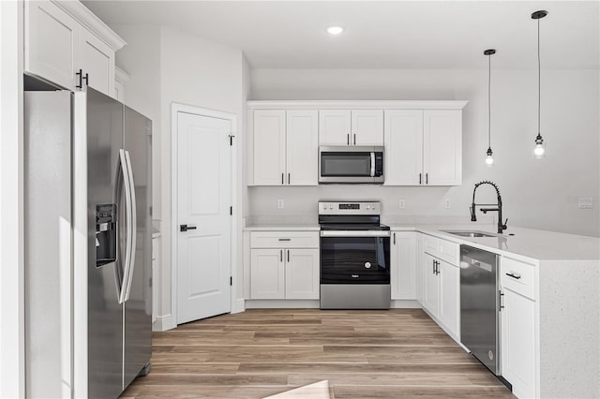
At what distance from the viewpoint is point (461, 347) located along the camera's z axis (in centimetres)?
314

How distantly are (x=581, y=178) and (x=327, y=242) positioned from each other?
325cm

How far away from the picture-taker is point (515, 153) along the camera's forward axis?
4820 millimetres

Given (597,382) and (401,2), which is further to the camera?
(401,2)

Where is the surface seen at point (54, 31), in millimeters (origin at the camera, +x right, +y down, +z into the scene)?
(-1356, -931, 2201)

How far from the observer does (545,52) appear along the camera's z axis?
4.25m

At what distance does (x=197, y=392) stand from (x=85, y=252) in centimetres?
115

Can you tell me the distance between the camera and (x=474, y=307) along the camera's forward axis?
2779 mm

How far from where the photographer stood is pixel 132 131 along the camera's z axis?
2.40 meters

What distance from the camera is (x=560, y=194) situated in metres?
4.83

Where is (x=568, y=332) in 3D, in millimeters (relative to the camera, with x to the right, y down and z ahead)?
(1397, 690, 2070)

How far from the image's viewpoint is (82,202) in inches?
73.5

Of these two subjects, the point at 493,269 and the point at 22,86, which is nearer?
the point at 22,86

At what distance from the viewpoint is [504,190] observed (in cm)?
482

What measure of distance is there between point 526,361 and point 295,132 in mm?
3145

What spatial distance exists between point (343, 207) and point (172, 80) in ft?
7.62

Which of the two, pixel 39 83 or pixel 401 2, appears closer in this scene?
pixel 39 83

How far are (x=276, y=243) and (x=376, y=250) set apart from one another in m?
1.07

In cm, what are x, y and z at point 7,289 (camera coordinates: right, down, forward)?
(-134, 41, 182)

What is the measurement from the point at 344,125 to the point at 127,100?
2.27 metres

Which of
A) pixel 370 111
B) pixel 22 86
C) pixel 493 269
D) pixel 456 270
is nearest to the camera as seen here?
pixel 22 86

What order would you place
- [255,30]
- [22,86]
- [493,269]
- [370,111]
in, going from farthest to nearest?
[370,111]
[255,30]
[493,269]
[22,86]

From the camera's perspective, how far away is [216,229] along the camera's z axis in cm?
398
